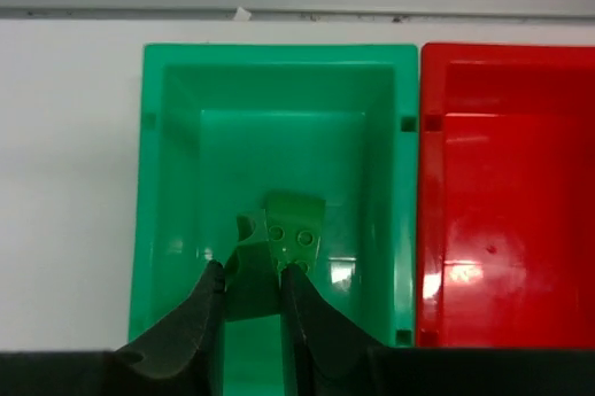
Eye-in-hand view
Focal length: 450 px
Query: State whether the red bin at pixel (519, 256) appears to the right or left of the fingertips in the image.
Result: right
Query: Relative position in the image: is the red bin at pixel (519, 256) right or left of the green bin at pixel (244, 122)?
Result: right
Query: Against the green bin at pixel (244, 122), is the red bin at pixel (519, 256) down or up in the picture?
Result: down
